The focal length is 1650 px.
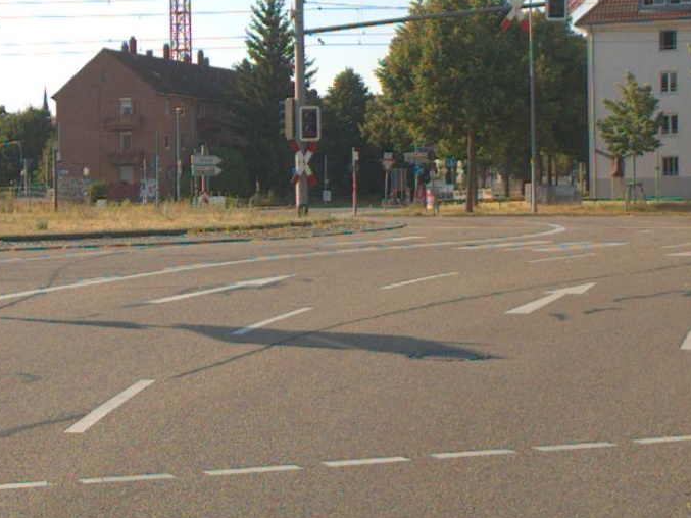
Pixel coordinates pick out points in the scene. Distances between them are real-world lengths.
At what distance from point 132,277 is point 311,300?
463 cm

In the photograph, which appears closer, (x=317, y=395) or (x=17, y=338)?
(x=317, y=395)

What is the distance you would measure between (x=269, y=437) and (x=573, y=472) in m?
1.89

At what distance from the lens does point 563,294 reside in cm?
2101

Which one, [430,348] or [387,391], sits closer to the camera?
[387,391]

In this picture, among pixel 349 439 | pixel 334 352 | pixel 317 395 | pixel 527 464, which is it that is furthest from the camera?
pixel 334 352

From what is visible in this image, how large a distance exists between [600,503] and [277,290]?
13591 mm

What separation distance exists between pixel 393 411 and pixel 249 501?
3.20 metres

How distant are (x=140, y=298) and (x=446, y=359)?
278 inches

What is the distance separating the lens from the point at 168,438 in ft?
32.1

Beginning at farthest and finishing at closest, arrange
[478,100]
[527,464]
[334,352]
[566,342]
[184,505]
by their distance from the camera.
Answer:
1. [478,100]
2. [566,342]
3. [334,352]
4. [527,464]
5. [184,505]

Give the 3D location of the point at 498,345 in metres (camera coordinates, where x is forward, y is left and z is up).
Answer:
(15.21, -1.37, -0.74)

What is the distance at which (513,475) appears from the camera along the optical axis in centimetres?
885

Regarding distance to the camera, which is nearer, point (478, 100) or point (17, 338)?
point (17, 338)

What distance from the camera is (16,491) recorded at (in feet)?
26.3

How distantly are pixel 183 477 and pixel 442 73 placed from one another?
70383mm

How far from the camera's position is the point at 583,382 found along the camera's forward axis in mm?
12656

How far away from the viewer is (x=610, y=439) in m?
10.2

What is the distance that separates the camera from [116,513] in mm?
7610

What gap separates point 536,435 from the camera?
1023 centimetres

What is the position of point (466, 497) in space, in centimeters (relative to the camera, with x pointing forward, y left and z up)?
(825, -58, -111)

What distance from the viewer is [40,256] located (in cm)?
2882

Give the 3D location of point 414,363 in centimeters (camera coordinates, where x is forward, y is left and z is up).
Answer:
(1383, -56, -82)
